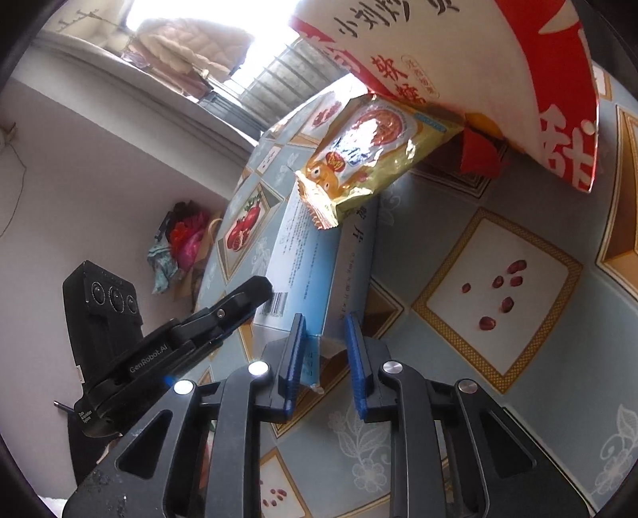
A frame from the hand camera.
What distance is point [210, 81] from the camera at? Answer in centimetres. 131.2cm.
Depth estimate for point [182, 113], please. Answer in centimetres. 94.3cm.
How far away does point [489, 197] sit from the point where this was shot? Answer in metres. 0.103m.
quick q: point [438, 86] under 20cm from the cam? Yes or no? Yes.
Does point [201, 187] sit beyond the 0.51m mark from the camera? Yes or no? Yes.
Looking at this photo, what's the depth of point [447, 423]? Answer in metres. 0.059m.
